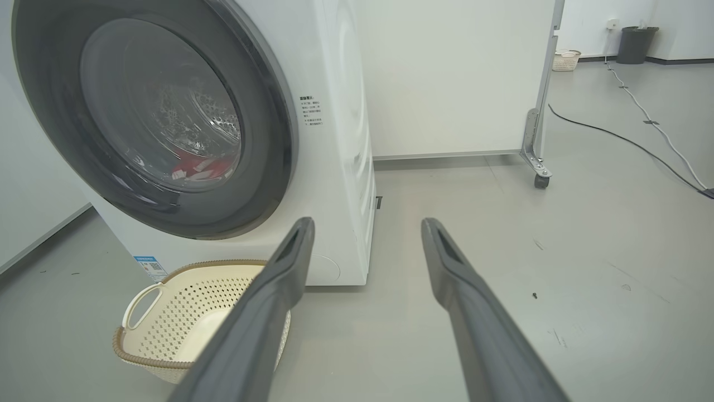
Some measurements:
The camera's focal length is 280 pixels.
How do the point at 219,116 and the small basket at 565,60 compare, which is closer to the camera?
point at 219,116

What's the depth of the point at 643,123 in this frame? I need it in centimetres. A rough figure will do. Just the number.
123

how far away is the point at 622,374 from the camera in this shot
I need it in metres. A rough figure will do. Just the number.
0.44

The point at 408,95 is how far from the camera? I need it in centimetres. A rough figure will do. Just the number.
93

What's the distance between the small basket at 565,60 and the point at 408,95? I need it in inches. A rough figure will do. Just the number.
88

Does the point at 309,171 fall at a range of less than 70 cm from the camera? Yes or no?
Yes.

